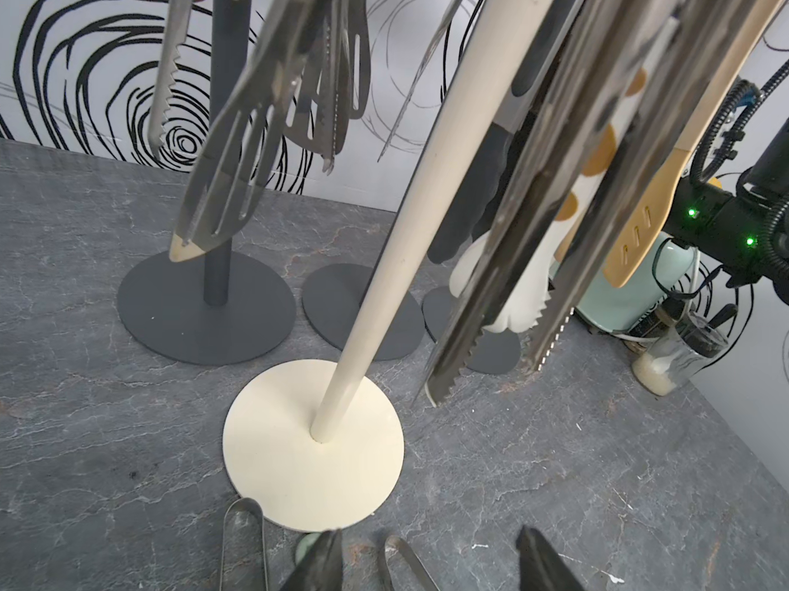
fingertip approach offset of the dark pole at (231, 18) ... 19.3 centimeters
hand-cam up/down offset from the tool axis to the dark pole at (231, 18) ... up 13.7 centimeters
left or right from the jaws to the dark pole at (231, 18) ... left
